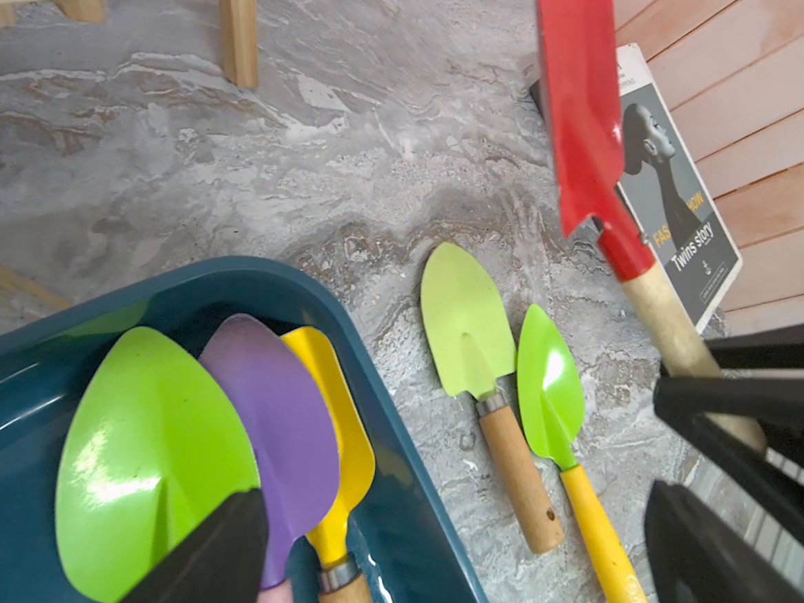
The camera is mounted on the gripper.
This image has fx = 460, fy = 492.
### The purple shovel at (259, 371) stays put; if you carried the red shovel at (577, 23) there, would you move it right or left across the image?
left

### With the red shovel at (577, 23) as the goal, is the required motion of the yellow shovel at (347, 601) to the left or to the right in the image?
right

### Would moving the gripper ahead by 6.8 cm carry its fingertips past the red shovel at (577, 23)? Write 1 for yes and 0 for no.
0

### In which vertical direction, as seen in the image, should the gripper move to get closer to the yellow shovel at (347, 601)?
down

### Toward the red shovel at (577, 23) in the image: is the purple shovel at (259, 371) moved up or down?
up

